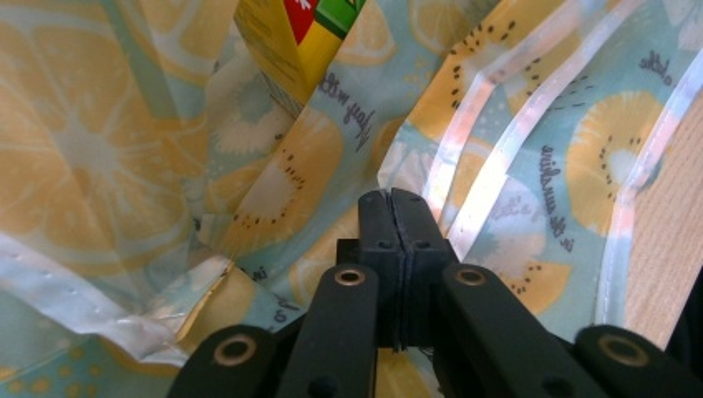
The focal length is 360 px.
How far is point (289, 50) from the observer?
0.099 meters

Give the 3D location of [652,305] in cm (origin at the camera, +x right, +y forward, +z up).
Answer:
(9.5, 11.3, -3.4)

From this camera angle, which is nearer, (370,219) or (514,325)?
(514,325)

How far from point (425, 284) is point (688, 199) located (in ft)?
0.374

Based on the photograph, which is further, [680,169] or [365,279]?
[680,169]

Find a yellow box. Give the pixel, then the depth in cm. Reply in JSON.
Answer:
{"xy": [302, 42], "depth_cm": 9.5}

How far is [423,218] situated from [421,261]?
0.050 ft

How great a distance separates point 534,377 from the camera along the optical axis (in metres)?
0.048

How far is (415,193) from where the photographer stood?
9.9 centimetres

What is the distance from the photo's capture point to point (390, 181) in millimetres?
100

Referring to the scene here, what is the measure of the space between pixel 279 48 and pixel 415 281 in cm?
7.5

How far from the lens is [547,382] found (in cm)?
4.7

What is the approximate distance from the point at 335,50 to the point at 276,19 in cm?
2.1

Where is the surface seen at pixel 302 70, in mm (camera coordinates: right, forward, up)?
(-14, 103, 37)

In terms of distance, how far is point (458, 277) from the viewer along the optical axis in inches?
2.72

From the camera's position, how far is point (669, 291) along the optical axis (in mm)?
114

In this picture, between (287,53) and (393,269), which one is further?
(287,53)

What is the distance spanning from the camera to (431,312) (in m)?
0.075
